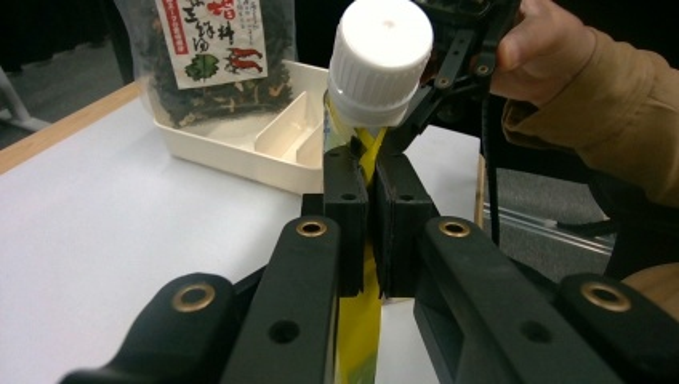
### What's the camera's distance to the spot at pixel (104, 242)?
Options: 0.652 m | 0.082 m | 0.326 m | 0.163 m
0.326 m

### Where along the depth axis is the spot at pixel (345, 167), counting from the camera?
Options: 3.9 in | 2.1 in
3.9 in

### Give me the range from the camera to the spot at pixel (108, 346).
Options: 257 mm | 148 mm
257 mm

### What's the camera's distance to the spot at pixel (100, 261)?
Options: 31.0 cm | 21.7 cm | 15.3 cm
31.0 cm

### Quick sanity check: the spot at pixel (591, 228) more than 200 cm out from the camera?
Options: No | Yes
No

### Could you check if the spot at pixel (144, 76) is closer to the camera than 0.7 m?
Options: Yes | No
Yes

